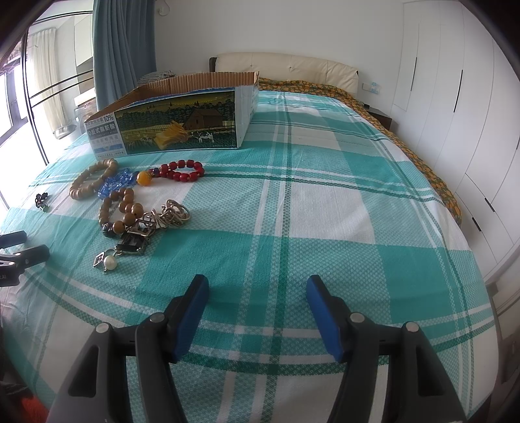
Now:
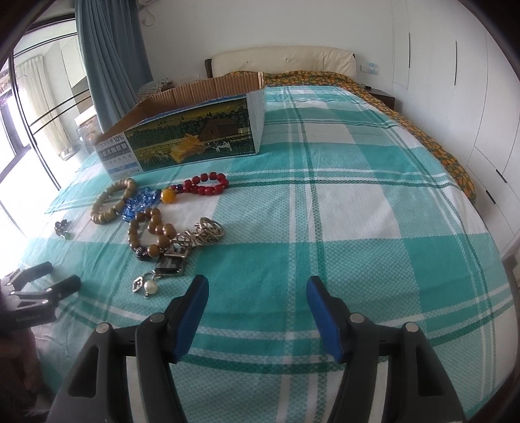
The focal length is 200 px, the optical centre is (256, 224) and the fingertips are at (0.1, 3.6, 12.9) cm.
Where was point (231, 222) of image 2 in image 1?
[199, 208]
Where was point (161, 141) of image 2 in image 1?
[147, 125]
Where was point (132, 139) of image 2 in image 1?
[121, 121]
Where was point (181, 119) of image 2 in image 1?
[169, 106]
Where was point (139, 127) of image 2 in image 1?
[129, 109]
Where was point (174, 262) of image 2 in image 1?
[136, 240]
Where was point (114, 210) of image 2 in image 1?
[92, 187]
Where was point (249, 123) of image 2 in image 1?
[234, 116]
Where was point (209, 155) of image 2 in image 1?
[191, 144]
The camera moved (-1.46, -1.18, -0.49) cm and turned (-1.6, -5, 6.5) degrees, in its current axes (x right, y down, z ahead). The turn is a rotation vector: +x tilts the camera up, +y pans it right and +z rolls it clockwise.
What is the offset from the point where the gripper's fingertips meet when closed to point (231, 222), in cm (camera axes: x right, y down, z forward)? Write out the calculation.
Match in image 1: (199, 208)
Lens distortion: too large to triangulate
Depth ≈ 18.1 cm
Right of the camera = (x - centre x) × depth / focal length = (231 - 256) × 18.1 / 200 = -2.3 cm
Down from the camera = (y - centre y) × depth / focal length = (222 - 224) × 18.1 / 200 = -0.2 cm
From the fingertips = (right, down, depth) - fingertips = (-2.3, -0.2, 18.1) - (0.1, 3.6, 12.9) = (-2.4, -3.8, 5.2) cm
Between the fingers? no
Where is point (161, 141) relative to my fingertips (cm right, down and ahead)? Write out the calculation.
Match in image 1: (147, 125)
Lens distortion: too large to triangulate
Depth ≈ 23.7 cm
Right of the camera ≈ -13.2 cm
Down from the camera ≈ -11.6 cm
From the fingertips = (right, down, depth) - fingertips = (-13.2, -11.6, 23.7) - (0.1, 3.6, 12.9) = (-13.3, -15.2, 10.8) cm
Between the fingers? no
